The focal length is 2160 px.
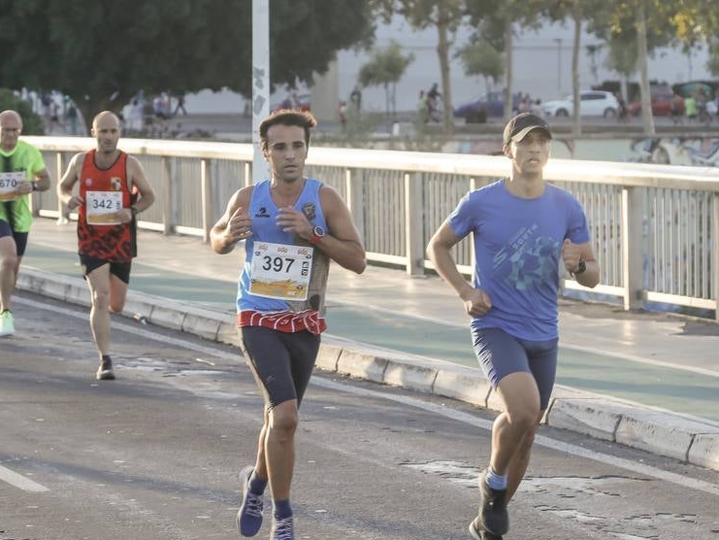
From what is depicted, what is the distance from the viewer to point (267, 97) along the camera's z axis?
848 inches

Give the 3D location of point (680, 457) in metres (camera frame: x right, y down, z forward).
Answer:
(1.67, 0.98, 11.17)

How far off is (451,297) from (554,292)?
9.57m

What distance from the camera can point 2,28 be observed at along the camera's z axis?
5207 cm

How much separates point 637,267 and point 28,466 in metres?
7.42

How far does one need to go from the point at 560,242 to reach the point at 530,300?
27 cm

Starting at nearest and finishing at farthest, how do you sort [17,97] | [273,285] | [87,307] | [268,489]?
[273,285] → [268,489] → [87,307] → [17,97]

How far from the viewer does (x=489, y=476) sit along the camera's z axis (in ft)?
28.5

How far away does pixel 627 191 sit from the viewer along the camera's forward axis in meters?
17.2

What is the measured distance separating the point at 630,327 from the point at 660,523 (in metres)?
6.88

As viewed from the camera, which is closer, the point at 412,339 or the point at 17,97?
the point at 412,339

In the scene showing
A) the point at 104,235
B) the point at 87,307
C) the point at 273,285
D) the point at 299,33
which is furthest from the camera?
the point at 299,33

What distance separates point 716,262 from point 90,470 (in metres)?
6.80

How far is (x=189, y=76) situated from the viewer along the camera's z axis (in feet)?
185

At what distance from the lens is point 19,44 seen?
173 ft

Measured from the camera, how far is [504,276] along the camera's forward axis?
865 centimetres

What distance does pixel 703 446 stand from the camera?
10996mm

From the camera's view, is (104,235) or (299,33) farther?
(299,33)

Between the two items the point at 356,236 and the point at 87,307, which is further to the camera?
the point at 87,307

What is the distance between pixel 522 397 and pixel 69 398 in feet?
18.4

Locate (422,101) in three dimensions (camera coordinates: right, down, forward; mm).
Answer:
(2020, -5387, 69263)

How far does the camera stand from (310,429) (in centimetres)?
1229

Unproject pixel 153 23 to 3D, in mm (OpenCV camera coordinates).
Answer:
(-4937, -5910, 52350)
